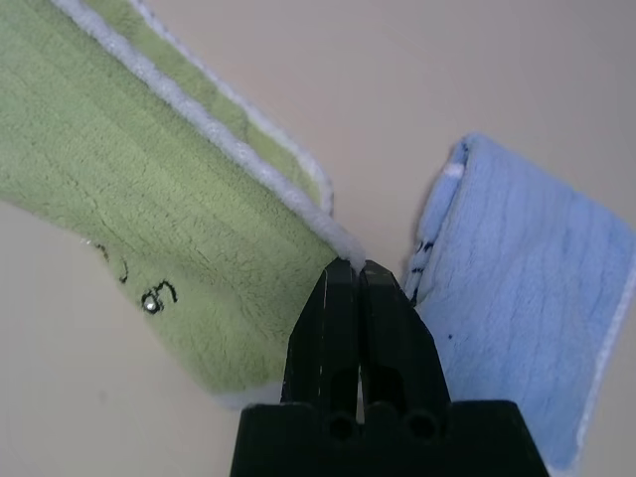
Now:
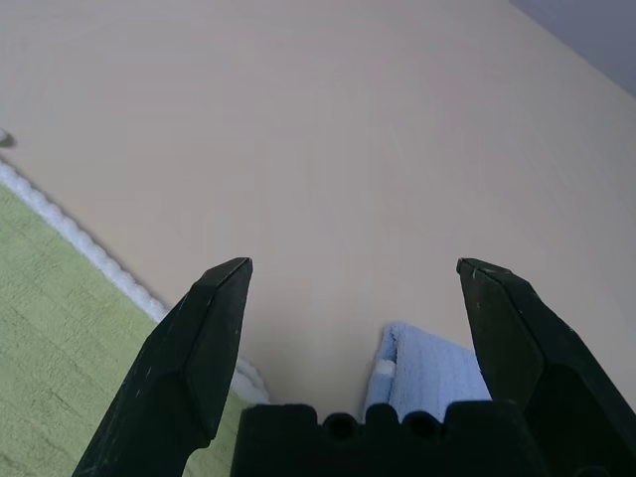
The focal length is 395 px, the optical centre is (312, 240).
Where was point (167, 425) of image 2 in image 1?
on the gripper
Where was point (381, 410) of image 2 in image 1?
on the gripper
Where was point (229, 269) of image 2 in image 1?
on the gripper
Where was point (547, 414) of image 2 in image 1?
on the gripper
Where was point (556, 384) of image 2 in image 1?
on the gripper
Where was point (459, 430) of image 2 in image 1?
on the gripper
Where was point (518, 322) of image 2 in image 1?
on the gripper
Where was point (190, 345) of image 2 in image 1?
on the gripper
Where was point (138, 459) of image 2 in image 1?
on the gripper
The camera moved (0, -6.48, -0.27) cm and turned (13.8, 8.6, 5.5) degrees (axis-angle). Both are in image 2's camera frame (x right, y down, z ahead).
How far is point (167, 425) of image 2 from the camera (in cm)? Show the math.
Same point in image 1: it moves with the camera, so can't triangulate
Depth ≈ 7.5 cm
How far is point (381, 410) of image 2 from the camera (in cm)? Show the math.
Same point in image 1: it moves with the camera, so can't triangulate
Depth ≈ 6.6 cm
